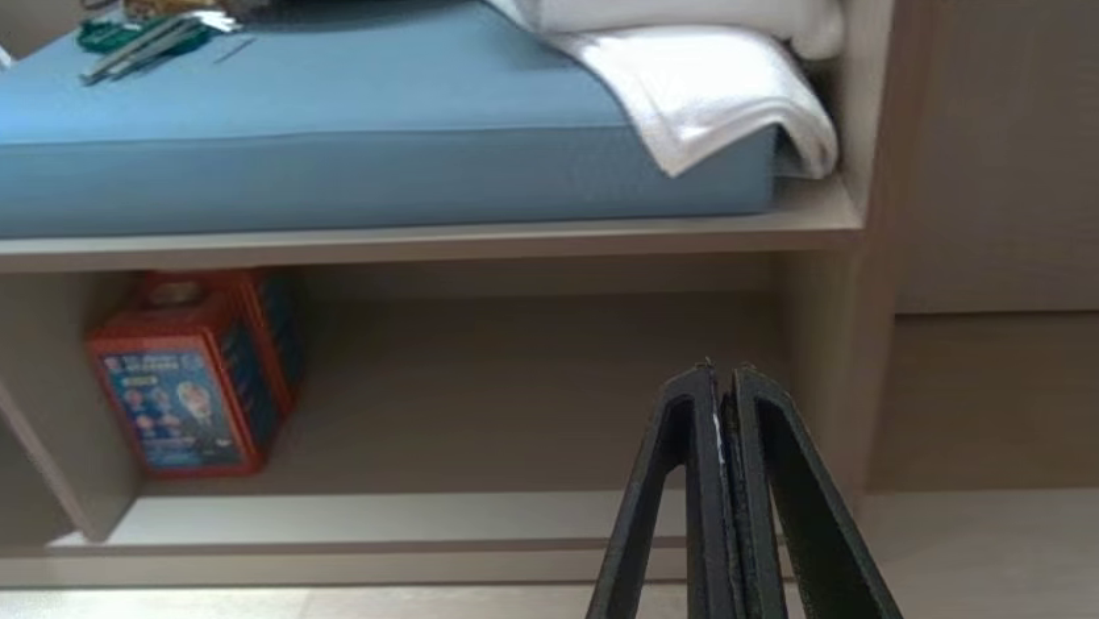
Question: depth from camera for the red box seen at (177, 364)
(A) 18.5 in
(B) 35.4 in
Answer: B

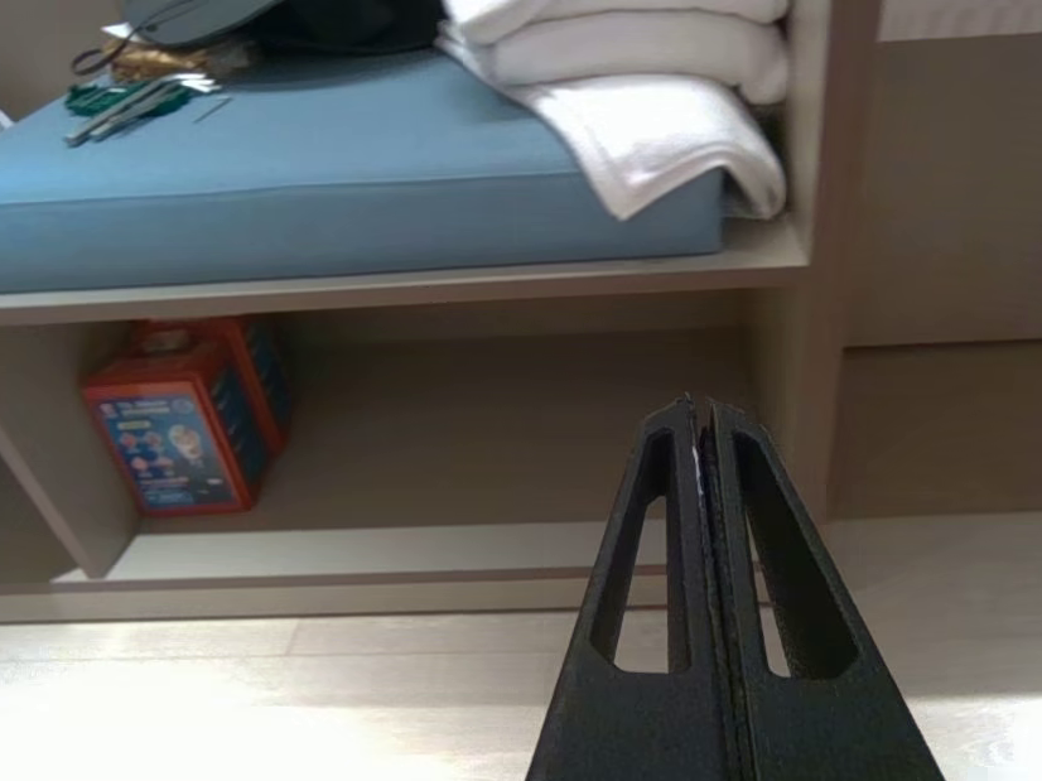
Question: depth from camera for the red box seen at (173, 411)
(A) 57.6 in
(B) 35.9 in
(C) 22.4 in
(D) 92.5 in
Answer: B

